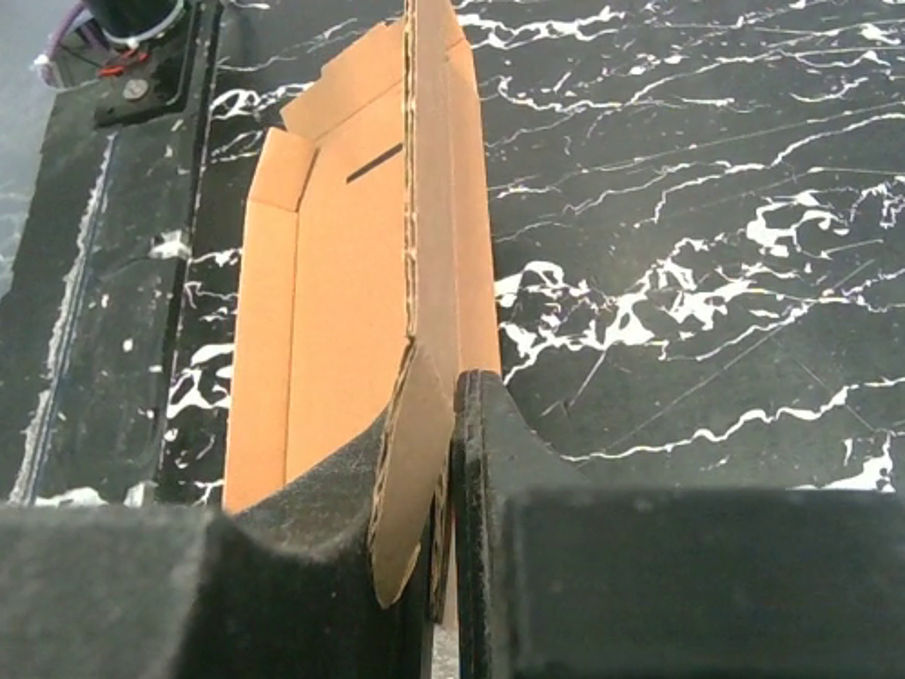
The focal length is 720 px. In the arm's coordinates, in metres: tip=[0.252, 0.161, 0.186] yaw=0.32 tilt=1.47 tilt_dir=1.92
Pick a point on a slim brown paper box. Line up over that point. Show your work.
Slim brown paper box: at (365, 291)
Going straight down, the gripper lands at: (548, 577)
Offset right in the image ≈ -0.075 m
Offset up in the image ≈ 0.126 m
Image right, in the arm's axes = (cos(yaw), sin(yaw)) = (cos(0.32), sin(0.32)) = (0.949, 0.315)
Image up, in the arm's axes = (-sin(yaw), cos(yaw)) = (-0.315, 0.949)
Move = offset right * image right + offset up * image up = -0.075 * (0.949, 0.315) + 0.126 * (-0.315, 0.949) = (-0.111, 0.096) m
Goal = tip + move = (0.252, 0.161) + (-0.111, 0.096) = (0.141, 0.257) m
Distance to move = sqrt((-0.111)^2 + 0.096^2) = 0.147 m
Lined up already (within 0.02 m)? 0.147 >= 0.02, so no
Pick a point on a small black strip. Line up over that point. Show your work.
Small black strip: at (385, 157)
Going straight down, the gripper lands at: (548, 577)
Offset right in the image ≈ -0.065 m
Offset up in the image ≈ 0.195 m
Image right, in the arm's axes = (cos(yaw), sin(yaw)) = (cos(0.32), sin(0.32)) = (0.949, 0.315)
Image up, in the arm's axes = (-sin(yaw), cos(yaw)) = (-0.315, 0.949)
Move = offset right * image right + offset up * image up = -0.065 * (0.949, 0.315) + 0.195 * (-0.315, 0.949) = (-0.123, 0.165) m
Goal = tip + move = (0.252, 0.161) + (-0.123, 0.165) = (0.129, 0.326) m
Distance to move = sqrt((-0.123)^2 + 0.165^2) = 0.206 m
Lined up already (within 0.02 m)? 0.206 >= 0.02, so no
